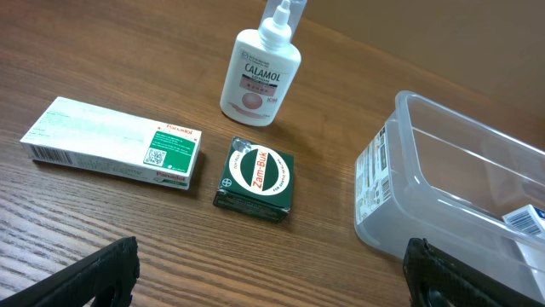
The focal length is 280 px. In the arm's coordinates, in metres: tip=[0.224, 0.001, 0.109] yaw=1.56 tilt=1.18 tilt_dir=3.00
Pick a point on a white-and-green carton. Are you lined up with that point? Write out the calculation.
White-and-green carton: pixel (86, 136)
Where the gripper would land if lowered straight down: below the picture
Gap right in the picture ≈ -0.116 m
Gap up in the picture ≈ 0.107 m
Picture right, in the arm's axes = (cos(yaw), sin(yaw)) = (cos(1.56), sin(1.56)) = (0.011, 1.000)
Picture up, in the arm's axes = (-sin(yaw), cos(yaw)) = (-1.000, 0.011)
Move = gap right · picture right + gap up · picture up = -0.116 · (0.011, 1.000) + 0.107 · (-1.000, 0.011) = (-0.108, -0.115) m
New position = tip + move = (0.224, 0.001) + (-0.108, -0.115) = (0.116, -0.114) m
Distance to move = √((-0.108)² + (-0.115)²) = 0.158 m
Lined up (within 0.02 m)? 0.158 ≥ 0.02, so no
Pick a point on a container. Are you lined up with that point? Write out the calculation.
Container: pixel (447, 174)
Where the gripper would land if lowered straight down: below the picture
Gap right in the picture ≈ 0.249 m
Gap up in the picture ≈ 0.159 m
Picture right, in the arm's axes = (cos(yaw), sin(yaw)) = (cos(1.56), sin(1.56)) = (0.011, 1.000)
Picture up, in the arm's axes = (-sin(yaw), cos(yaw)) = (-1.000, 0.011)
Move = gap right · picture right + gap up · picture up = 0.249 · (0.011, 1.000) + 0.159 · (-1.000, 0.011) = (-0.156, 0.251) m
New position = tip + move = (0.224, 0.001) + (-0.156, 0.251) = (0.068, 0.252) m
Distance to move = √((-0.156)² + 0.251²) = 0.296 m
Lined up (within 0.02 m)? 0.296 ≥ 0.02, so no
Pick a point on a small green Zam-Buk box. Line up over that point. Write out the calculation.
Small green Zam-Buk box: pixel (256, 183)
Where the gripper would land if lowered straight down: below the picture
Gap right in the picture ≈ 0.019 m
Gap up in the picture ≈ 0.095 m
Picture right, in the arm's axes = (cos(yaw), sin(yaw)) = (cos(1.56), sin(1.56)) = (0.011, 1.000)
Picture up, in the arm's axes = (-sin(yaw), cos(yaw)) = (-1.000, 0.011)
Move = gap right · picture right + gap up · picture up = 0.019 · (0.011, 1.000) + 0.095 · (-1.000, 0.011) = (-0.095, 0.020) m
New position = tip + move = (0.224, 0.001) + (-0.095, 0.020) = (0.129, 0.021) m
Distance to move = √((-0.095)² + 0.020²) = 0.097 m
Lined up before the move (within 0.02 m)? 0.097 ≥ 0.02, so no
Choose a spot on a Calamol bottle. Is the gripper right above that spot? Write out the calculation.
Calamol bottle: pixel (266, 58)
Where the gripper would land if lowered straight down: below the picture
Gap right in the picture ≈ 0.005 m
Gap up in the picture ≈ 0.185 m
Picture right, in the arm's axes = (cos(yaw), sin(yaw)) = (cos(1.56), sin(1.56)) = (0.011, 1.000)
Picture up, in the arm's axes = (-sin(yaw), cos(yaw)) = (-1.000, 0.011)
Move = gap right · picture right + gap up · picture up = 0.005 · (0.011, 1.000) + 0.185 · (-1.000, 0.011) = (-0.185, 0.007) m
New position = tip + move = (0.224, 0.001) + (-0.185, 0.007) = (0.039, 0.008) m
Distance to move = √((-0.185)² + 0.007²) = 0.185 m
Lined up (within 0.02 m)? 0.185 ≥ 0.02, so no
